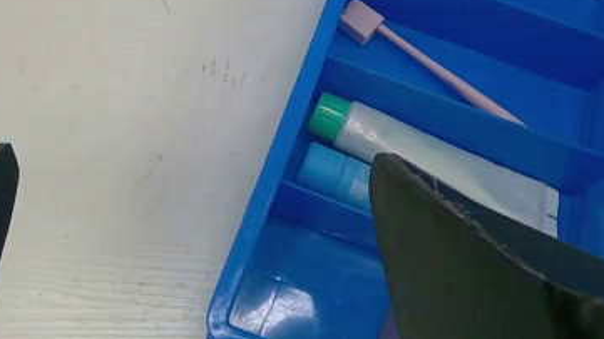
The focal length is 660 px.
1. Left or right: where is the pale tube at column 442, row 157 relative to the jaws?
right
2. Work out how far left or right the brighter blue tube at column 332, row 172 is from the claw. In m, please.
right: 0.07 m
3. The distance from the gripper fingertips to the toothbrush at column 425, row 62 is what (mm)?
approximately 325 mm
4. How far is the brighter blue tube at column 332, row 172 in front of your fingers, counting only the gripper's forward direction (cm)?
approximately 12 cm
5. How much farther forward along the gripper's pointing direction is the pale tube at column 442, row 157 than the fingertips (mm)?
approximately 137 mm
